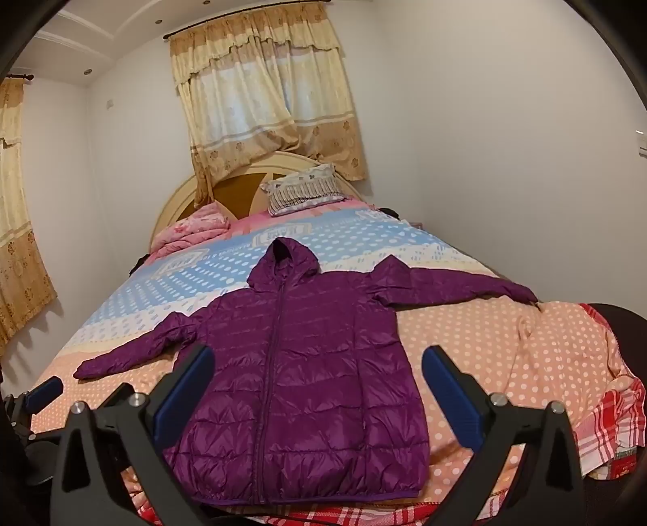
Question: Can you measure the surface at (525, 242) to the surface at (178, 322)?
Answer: approximately 157.9 centimeters

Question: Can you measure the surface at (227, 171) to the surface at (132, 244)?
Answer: approximately 114.5 centimeters

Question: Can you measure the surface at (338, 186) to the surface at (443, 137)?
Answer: approximately 90.0 centimeters

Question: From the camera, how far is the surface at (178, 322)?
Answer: approximately 52.9 centimeters

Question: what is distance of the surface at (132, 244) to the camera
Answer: approximately 181.0 centimeters

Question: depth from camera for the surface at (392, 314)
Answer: approximately 41.4 centimeters

